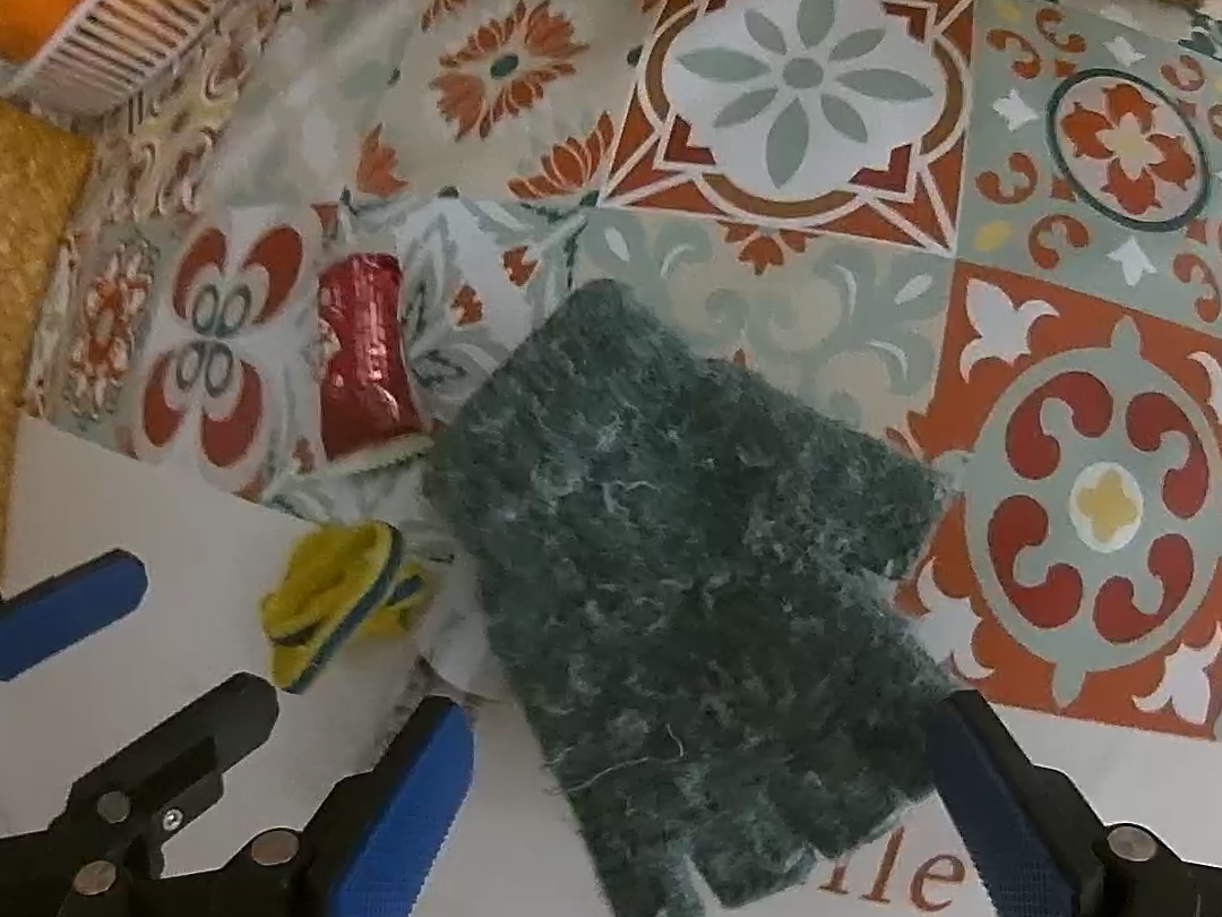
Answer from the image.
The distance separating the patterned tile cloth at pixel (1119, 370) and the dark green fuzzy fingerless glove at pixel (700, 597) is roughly 11.3 centimetres.
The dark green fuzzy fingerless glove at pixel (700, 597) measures 9.4 centimetres across.
